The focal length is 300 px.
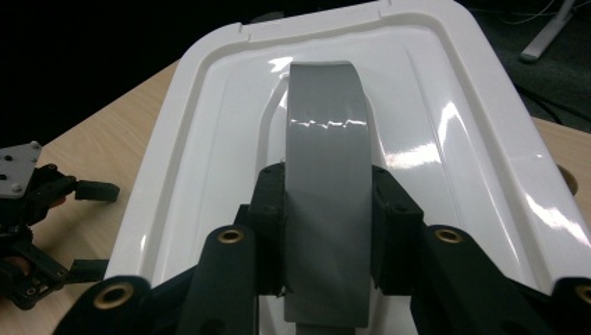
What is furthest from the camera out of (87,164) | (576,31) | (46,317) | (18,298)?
(576,31)

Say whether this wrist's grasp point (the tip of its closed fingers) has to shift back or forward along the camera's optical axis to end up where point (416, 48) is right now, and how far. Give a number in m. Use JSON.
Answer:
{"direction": "forward", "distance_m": 0.050}

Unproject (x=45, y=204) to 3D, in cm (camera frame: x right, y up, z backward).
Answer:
(-24.5, -3.7, -29.5)

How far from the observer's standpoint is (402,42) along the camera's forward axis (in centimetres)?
16.6

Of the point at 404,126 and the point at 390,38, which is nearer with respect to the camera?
the point at 404,126

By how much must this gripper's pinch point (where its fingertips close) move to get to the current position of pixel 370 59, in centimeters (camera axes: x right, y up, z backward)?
(3.2, 6.4, -5.0)

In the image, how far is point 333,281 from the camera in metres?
0.077

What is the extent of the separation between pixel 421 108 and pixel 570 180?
0.271m

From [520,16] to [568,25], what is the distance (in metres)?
0.210

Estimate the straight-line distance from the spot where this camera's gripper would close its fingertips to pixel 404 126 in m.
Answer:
0.045

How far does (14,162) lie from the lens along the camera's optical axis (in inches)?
9.50

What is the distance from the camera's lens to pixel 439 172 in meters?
0.104

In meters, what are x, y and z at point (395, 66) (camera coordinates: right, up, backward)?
(0.052, 0.052, -0.156)

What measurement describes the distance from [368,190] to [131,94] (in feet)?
1.695

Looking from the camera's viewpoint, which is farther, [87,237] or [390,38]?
[87,237]

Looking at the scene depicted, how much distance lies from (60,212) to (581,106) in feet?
5.364

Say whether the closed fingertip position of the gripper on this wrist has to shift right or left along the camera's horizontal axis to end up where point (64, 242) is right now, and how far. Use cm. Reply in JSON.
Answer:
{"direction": "left", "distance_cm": 25.6}

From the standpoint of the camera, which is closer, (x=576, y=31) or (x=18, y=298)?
(x=18, y=298)

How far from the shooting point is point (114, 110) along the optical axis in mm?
465

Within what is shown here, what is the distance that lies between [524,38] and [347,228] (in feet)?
6.278

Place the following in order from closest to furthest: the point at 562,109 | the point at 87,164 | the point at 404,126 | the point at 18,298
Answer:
the point at 404,126, the point at 18,298, the point at 87,164, the point at 562,109

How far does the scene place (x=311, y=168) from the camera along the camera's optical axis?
7.7 cm

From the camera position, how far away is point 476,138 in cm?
10.9

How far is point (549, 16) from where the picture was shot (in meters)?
1.560

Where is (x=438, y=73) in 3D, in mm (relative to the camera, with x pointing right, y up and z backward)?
(68, 45, -144)

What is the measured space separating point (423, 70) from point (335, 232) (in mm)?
110

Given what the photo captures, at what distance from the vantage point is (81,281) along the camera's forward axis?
10.46 inches
